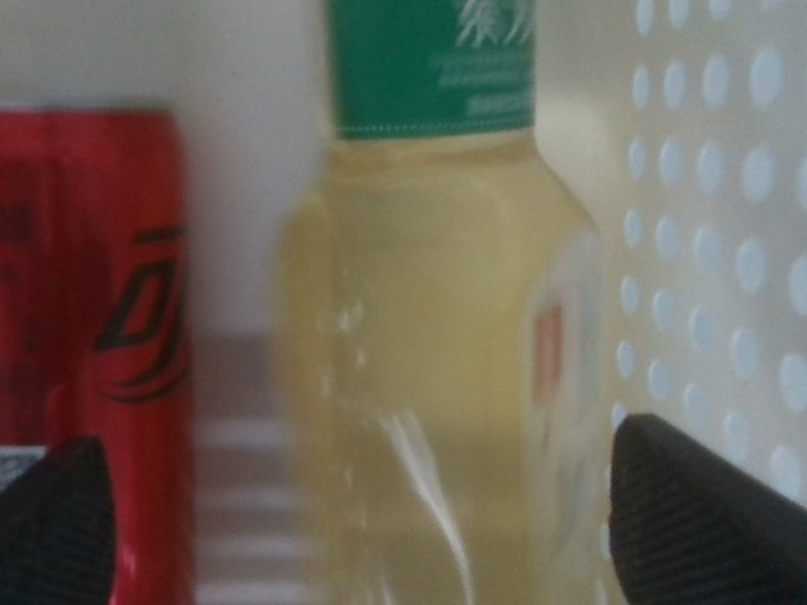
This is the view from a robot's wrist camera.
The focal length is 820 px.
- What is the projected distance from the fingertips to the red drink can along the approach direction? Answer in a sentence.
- In the pointing direction, the distance still to close between the jaws and the red drink can is 69 millimetres.
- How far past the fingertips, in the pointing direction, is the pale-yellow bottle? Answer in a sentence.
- Measured along the approach axis, the fingertips are short of the pale-yellow bottle by 86 millimetres.
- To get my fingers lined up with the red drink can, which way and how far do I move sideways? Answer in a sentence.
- The lateral move that lines the hand up with the red drink can is 68 millimetres to the left.
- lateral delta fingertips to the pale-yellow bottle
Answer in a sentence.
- The side offset from the fingertips to the pale-yellow bottle works out to 21 millimetres to the right.
